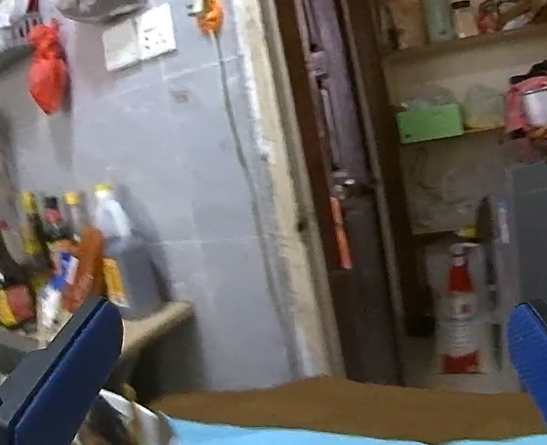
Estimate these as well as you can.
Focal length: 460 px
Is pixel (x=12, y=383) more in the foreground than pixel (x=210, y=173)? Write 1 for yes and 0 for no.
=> 1
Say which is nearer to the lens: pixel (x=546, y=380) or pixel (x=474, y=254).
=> pixel (x=546, y=380)
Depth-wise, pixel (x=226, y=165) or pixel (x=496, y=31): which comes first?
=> pixel (x=226, y=165)
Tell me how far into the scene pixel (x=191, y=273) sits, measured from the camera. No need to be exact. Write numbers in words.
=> eighty-five centimetres
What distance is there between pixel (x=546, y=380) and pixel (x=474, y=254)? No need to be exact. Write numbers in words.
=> one hundred sixty-four centimetres
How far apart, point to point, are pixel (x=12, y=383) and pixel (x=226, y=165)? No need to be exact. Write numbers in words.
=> seventy centimetres
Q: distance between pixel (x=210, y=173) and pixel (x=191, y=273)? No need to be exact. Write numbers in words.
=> twenty centimetres
